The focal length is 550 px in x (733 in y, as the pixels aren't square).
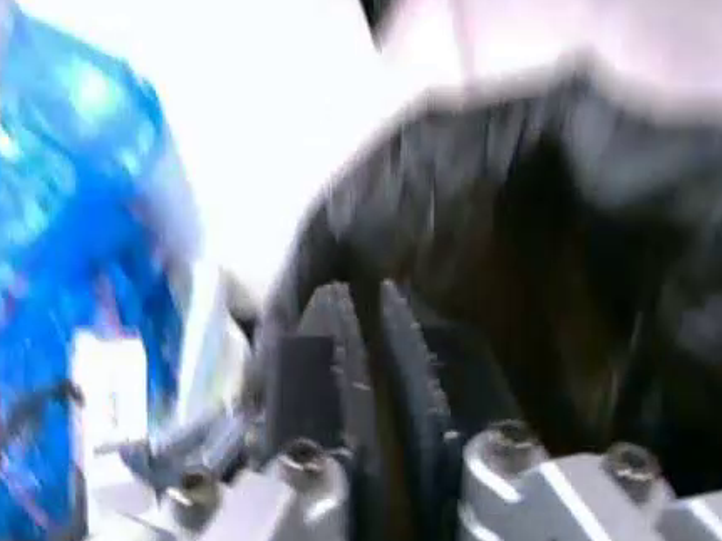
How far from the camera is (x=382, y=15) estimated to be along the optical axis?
0.373 meters

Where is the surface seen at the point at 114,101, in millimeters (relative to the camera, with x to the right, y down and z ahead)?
(-288, -149, 613)

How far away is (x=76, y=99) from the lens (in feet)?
1.976

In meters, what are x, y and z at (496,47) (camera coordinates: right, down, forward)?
(0.111, -0.138, 0.475)

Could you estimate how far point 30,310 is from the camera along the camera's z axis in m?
0.580

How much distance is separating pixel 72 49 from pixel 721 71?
0.636 m

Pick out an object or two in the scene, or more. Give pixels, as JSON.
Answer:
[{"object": "bag", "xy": [588, 245]}]

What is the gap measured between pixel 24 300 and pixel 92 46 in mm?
239

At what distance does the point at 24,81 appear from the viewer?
602 millimetres

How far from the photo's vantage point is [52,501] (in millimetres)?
585

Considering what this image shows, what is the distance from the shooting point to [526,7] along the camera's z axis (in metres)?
0.450

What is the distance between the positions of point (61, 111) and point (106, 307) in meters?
0.178

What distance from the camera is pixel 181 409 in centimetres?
65.4

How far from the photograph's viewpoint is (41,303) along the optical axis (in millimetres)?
587
